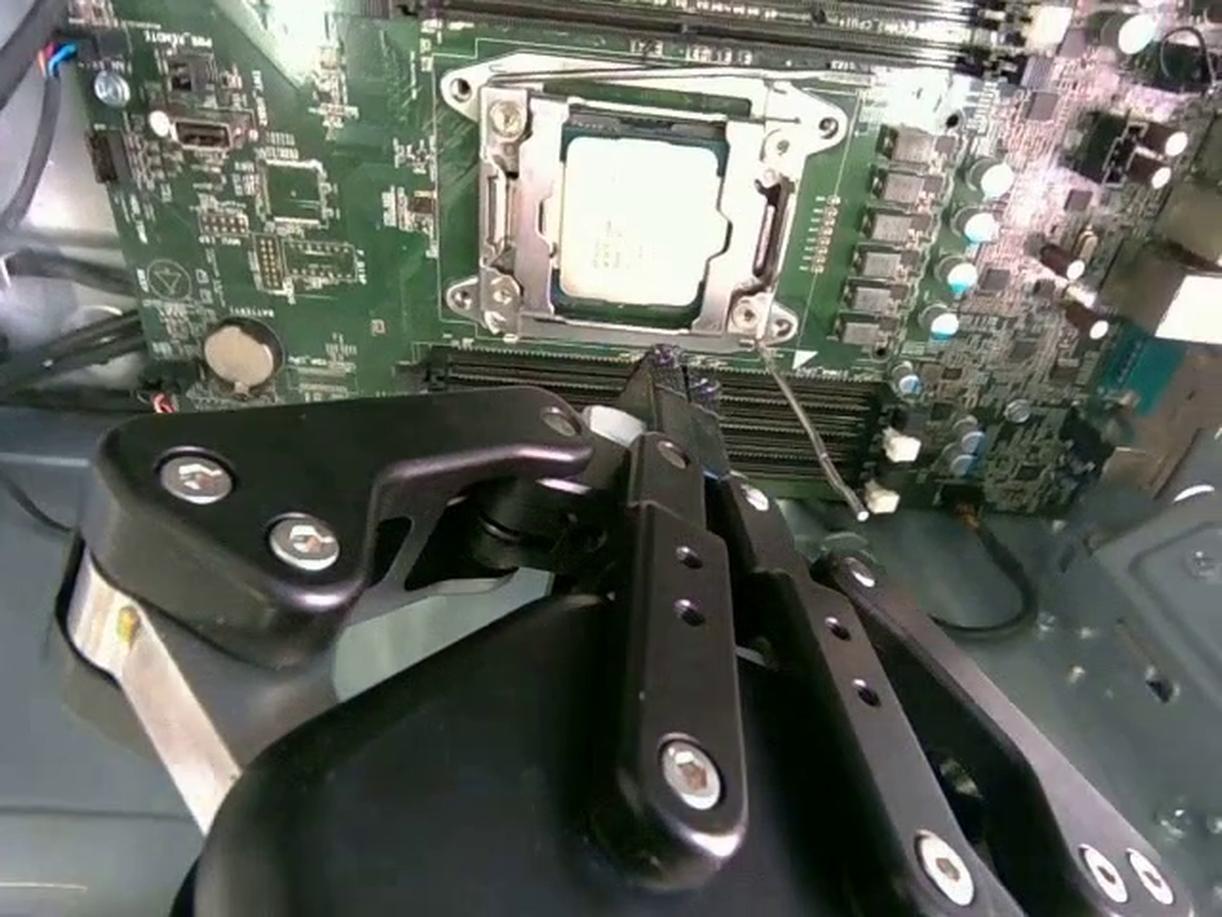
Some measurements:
Operator: Is the cpu more than 20 mm wide, edge to edge?
Robot: yes
Operator: What depth does the camera see the cpu at? Report lengths in millimeters. Tell me briefly.
Robot: The z-distance from the camera to the cpu is 198 mm.
